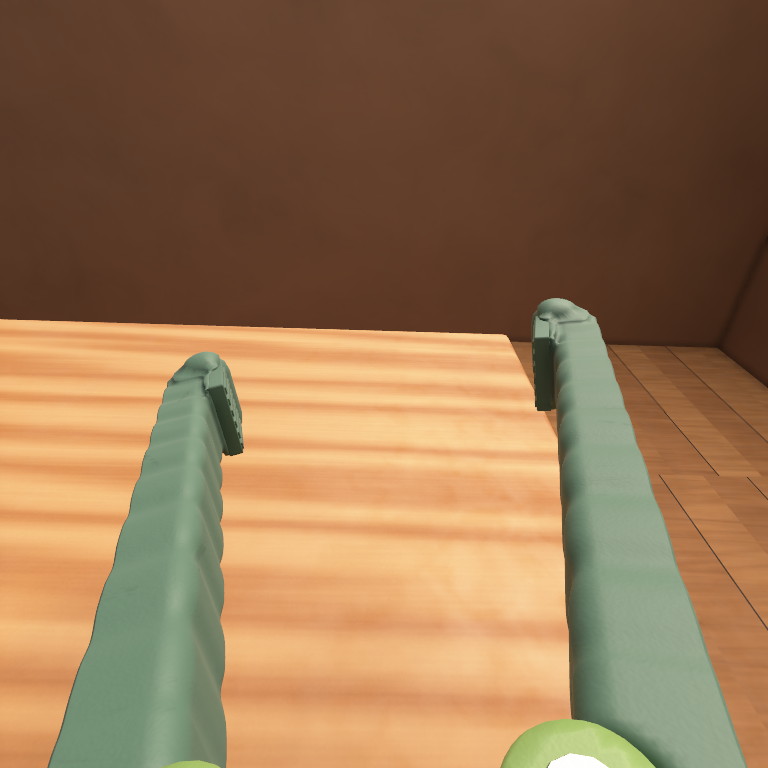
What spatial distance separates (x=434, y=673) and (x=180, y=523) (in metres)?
0.20

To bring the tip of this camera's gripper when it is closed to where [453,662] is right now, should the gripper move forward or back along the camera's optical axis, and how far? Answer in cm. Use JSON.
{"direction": "forward", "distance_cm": 2.5}

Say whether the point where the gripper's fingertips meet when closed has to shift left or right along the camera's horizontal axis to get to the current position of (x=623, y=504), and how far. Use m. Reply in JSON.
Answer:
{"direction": "right", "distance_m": 0.048}

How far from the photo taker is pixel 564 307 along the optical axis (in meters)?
0.21

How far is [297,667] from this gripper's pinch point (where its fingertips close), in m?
0.17

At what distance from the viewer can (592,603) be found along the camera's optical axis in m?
0.07

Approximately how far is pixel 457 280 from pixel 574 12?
98.7 cm

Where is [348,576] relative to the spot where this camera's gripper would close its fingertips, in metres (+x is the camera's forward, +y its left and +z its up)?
(0.068, 0.021, -0.129)

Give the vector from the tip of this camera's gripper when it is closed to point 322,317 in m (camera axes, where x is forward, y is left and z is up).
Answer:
(1.971, 0.280, 0.295)

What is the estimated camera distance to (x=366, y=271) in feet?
6.86

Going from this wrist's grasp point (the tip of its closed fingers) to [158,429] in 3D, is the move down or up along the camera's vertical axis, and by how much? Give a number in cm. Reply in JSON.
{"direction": "down", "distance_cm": 2.5}

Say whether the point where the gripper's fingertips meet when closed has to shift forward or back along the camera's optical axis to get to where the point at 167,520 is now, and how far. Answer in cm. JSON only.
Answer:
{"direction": "back", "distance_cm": 12.0}

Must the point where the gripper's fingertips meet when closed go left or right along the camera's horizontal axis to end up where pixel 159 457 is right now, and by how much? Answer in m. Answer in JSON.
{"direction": "left", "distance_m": 0.067}

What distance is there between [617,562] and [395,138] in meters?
1.98

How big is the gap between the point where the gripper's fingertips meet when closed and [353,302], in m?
1.97

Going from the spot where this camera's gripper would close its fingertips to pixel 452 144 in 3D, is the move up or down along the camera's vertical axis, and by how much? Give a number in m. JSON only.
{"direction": "up", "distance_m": 0.899}

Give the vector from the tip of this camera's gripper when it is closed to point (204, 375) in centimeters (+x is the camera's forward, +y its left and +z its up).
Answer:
(-2.3, 7.7, -0.5)

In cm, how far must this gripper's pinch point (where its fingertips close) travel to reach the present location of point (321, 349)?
33.0

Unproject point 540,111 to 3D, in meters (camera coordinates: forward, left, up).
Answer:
(1.770, -0.575, 1.001)

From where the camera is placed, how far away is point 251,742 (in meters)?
0.22
